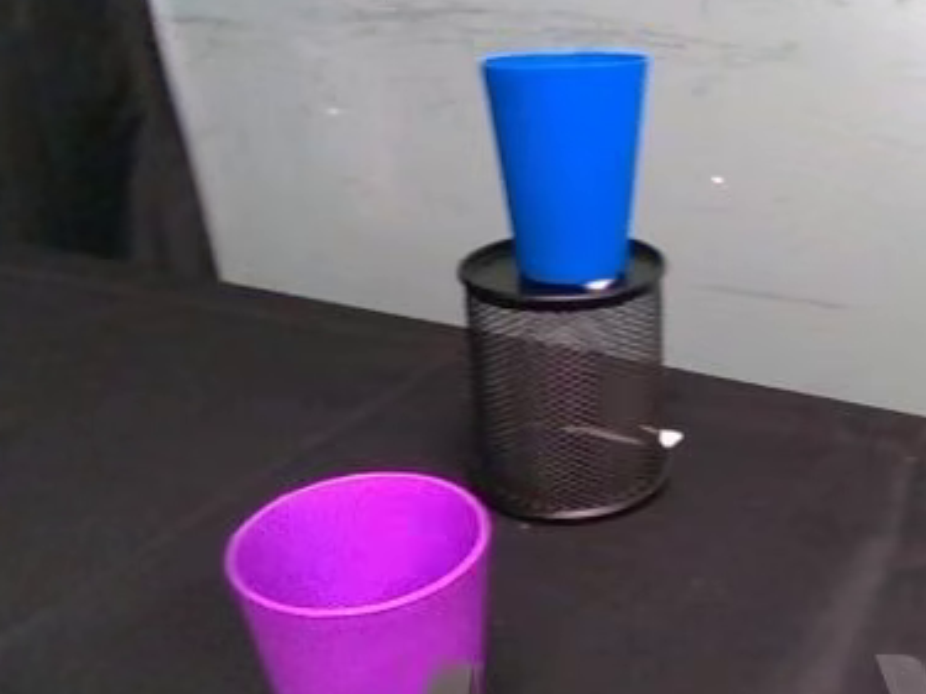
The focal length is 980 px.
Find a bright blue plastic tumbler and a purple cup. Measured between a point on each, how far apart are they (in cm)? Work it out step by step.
Bright blue plastic tumbler: at (564, 107), depth ≈ 34.1 cm
Purple cup: at (354, 574), depth ≈ 27.8 cm
Difference in the image plane ≈ 16.2 cm
Depth difference = 34.1 - 27.8 = 6.3 cm
Straight-line distance = √(difference in the image plane² + depth difference²) = √(16.2² + 6.3²) = 17.4 cm
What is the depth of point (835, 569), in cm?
36.5
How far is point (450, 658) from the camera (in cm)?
23.4
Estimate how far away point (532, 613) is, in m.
0.34
